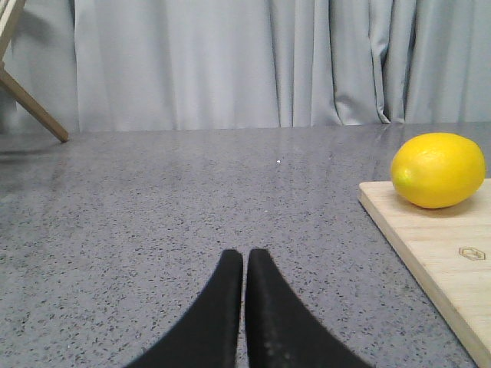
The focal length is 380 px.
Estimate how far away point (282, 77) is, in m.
0.690
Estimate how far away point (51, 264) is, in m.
0.303
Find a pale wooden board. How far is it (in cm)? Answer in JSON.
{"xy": [426, 238], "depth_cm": 28.6}
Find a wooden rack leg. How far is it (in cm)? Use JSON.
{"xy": [9, 83], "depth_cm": 50.8}
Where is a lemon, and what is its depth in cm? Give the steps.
Location: (437, 168)
Edge pixels: (438, 133), (438, 207)
Span in pixels = 207 - 133 = 74 px
Actual span: about 6.4 cm
Distance from the camera = focal length * actual span / span in pixels = 380 * 6.4 / 74 = 32.9 cm
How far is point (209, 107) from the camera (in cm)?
70.7
